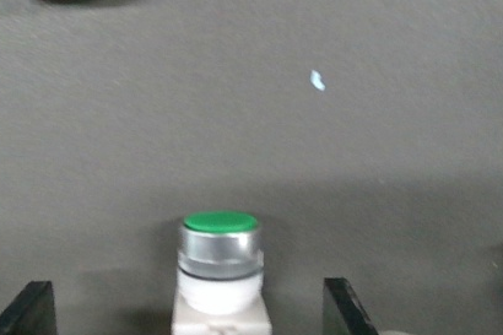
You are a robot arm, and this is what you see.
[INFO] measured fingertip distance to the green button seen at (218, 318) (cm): 1.7
